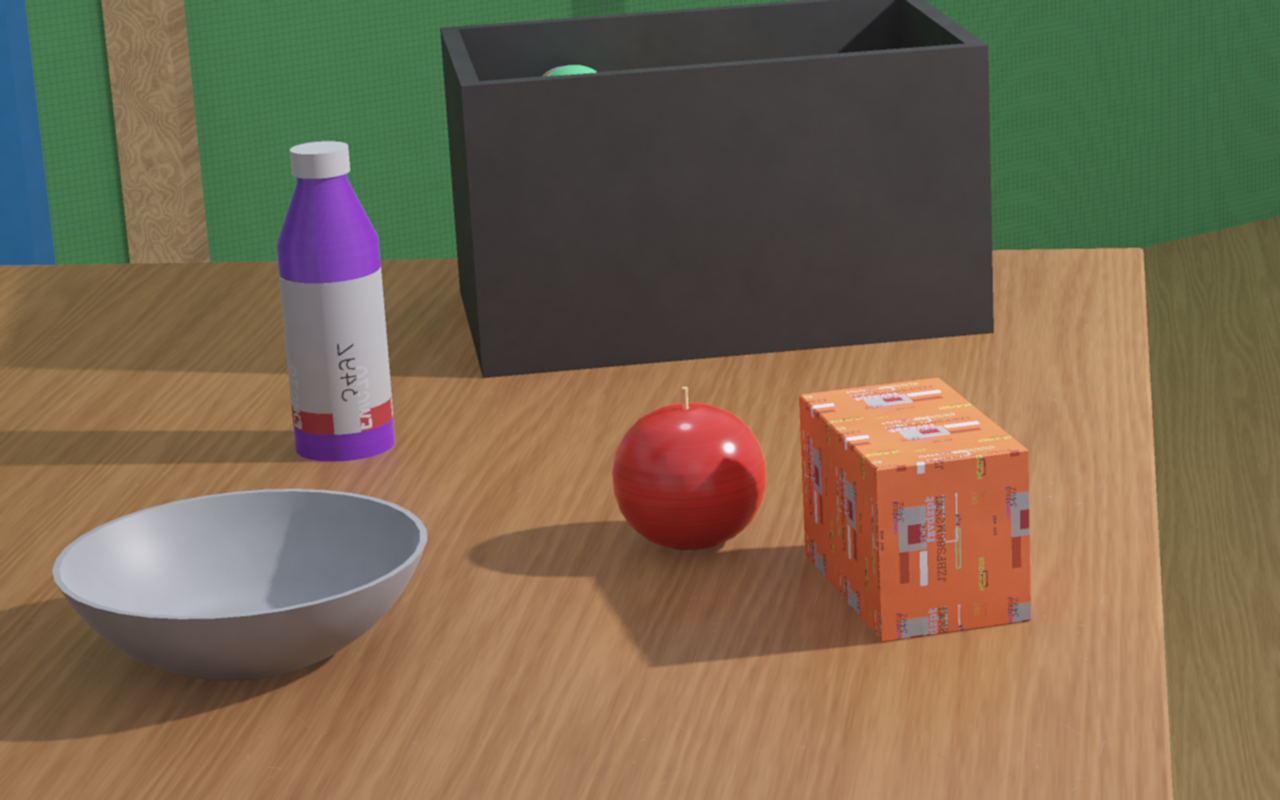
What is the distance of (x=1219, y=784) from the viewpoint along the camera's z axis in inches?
122.81

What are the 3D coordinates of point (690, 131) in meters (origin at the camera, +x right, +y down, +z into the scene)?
(0.029, -0.152, 1.638)

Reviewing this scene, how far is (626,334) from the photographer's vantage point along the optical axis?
166.8 centimetres

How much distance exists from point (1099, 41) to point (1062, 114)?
0.147 metres

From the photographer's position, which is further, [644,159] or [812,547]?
[644,159]

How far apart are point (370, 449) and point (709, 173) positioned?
0.866 feet

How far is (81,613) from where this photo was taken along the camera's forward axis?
123.0cm

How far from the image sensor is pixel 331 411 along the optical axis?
1523mm

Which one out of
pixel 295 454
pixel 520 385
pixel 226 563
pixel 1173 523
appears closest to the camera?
pixel 226 563

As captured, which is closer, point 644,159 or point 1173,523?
point 644,159

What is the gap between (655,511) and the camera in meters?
1.342

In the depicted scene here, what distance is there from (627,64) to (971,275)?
276 mm

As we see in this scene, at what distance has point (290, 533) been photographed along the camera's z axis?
1.339 m

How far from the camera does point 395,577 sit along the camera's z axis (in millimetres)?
1232

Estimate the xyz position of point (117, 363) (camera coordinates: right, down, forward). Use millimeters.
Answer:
(-313, -22, 1736)

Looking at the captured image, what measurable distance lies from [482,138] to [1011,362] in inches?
12.74

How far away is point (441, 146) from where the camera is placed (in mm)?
4473

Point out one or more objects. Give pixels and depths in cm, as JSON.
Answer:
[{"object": "box", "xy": [916, 508], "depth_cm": 123.4}, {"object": "bottle", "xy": [333, 313], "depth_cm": 150.7}]
